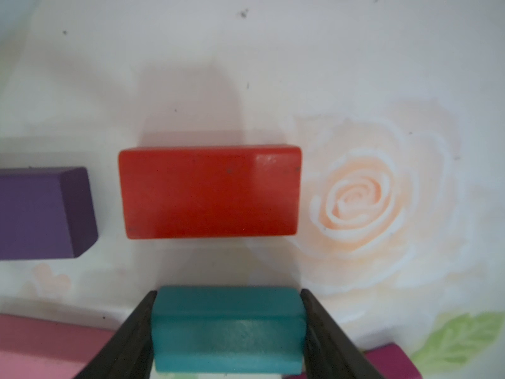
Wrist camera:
vertical gripper-frame offset to the purple block seen at x=8, y=213? (in cm)
4.5 centimetres up.
From fingertips to the teal block seen at x=219, y=329, what's the distance? (in cm)
Approx. 1.6 centimetres.
Say the depth of the purple block seen at x=8, y=213. (in cm)
Approx. 7.4 centimetres.
How far left/right must the TCP travel to sit in line with the purple block seen at x=8, y=213? (in cm)
7.8 centimetres left.
